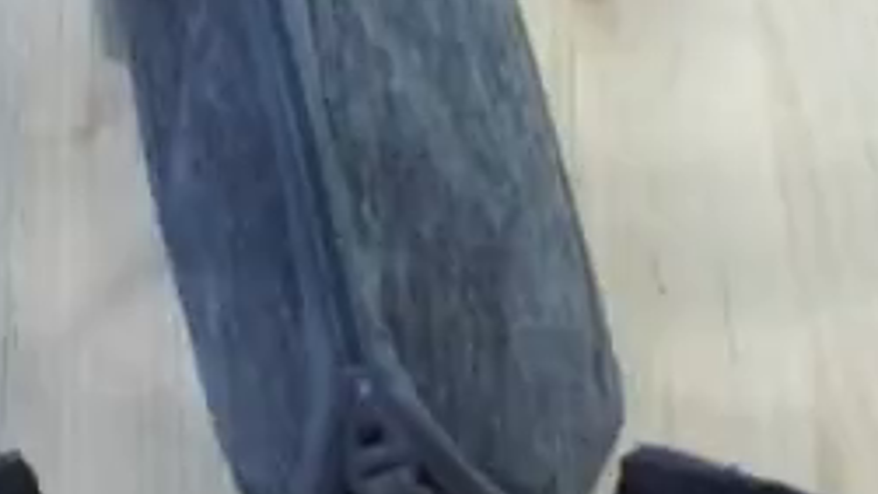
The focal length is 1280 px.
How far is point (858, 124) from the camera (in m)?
0.307
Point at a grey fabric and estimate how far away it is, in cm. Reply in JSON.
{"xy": [341, 92], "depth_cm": 22.9}
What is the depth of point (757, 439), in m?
0.286
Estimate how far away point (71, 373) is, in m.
0.300
